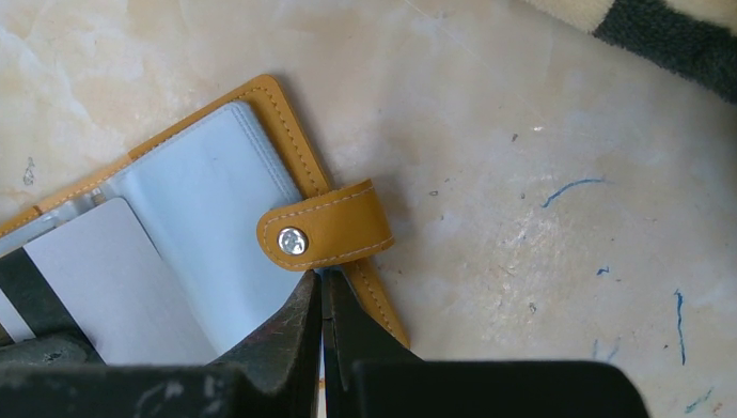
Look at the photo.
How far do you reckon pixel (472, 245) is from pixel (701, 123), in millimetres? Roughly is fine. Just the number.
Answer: 71
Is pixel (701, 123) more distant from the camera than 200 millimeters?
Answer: No.
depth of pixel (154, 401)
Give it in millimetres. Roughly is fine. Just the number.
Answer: 31
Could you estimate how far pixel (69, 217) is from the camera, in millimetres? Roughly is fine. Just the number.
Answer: 154
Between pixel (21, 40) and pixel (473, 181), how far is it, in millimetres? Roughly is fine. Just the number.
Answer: 161
